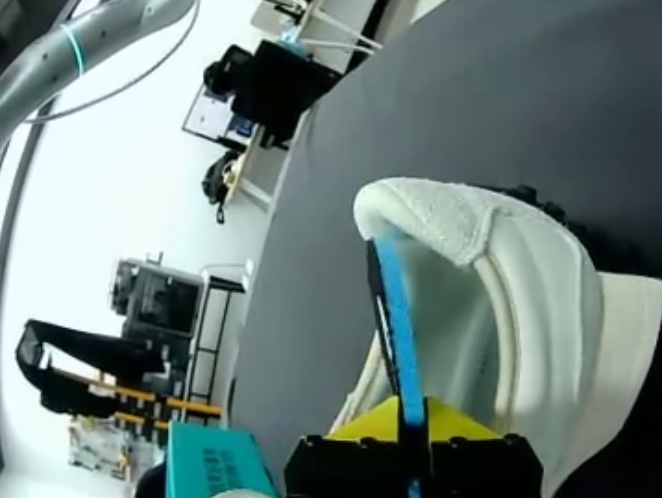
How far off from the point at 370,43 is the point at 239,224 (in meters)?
1.832

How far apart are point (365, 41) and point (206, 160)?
1618 millimetres

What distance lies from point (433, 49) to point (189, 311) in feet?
7.911

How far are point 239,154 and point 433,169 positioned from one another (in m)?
2.531

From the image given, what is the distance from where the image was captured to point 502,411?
90 millimetres

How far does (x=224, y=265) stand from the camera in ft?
9.763

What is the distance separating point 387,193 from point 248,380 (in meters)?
0.653

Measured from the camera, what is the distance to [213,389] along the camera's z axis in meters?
2.958

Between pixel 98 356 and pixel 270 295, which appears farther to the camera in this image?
pixel 98 356

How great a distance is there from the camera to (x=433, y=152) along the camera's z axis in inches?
12.51

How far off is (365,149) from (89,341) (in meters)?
2.088

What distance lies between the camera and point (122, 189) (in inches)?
104.83

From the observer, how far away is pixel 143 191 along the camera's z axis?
8.931 ft

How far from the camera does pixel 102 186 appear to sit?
8.536 feet

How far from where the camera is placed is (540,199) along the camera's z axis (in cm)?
19.5

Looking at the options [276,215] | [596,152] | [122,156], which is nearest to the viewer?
[596,152]

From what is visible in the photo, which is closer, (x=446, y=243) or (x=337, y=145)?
(x=446, y=243)

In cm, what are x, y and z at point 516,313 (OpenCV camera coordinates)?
(4.8, 1.7, 9.3)

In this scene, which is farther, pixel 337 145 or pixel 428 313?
pixel 337 145

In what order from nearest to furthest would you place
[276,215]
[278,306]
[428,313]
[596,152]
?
1. [428,313]
2. [596,152]
3. [278,306]
4. [276,215]

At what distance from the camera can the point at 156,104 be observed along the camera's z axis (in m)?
2.706

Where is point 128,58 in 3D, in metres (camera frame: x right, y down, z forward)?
(-1.707, -1.475, 2.569)

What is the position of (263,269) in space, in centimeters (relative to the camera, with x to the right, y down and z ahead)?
(-13.8, 4.1, 78.5)
